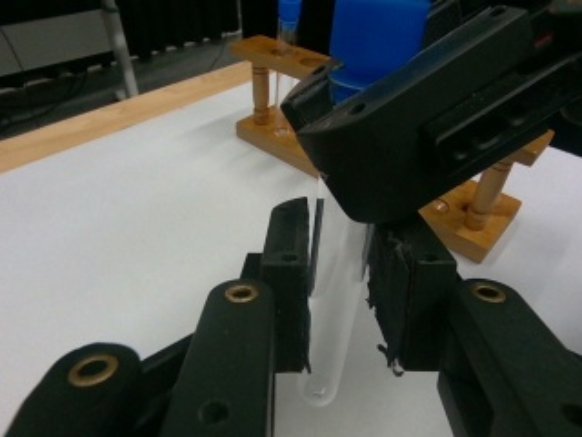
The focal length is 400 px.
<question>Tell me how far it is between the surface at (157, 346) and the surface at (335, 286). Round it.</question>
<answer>16 centimetres</answer>
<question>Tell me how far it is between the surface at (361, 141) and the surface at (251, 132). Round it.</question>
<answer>30 centimetres</answer>
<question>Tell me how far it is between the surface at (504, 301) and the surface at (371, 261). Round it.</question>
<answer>3 centimetres</answer>
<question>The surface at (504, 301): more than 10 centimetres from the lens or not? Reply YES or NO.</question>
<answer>NO</answer>
